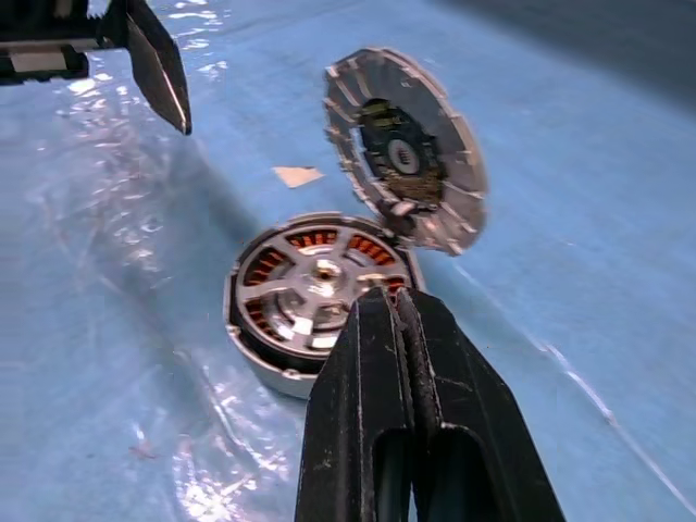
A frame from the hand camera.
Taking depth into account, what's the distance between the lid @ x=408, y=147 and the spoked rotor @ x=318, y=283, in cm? Roughly 7.1 centimeters in a straight line.
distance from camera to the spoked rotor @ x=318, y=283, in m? Close to 0.195 meters.
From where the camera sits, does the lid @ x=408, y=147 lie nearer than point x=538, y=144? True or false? true
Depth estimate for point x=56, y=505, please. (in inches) 6.8 inches or so.
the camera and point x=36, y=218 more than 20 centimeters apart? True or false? true
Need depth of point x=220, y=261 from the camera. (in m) I'd estimate 0.250 meters.
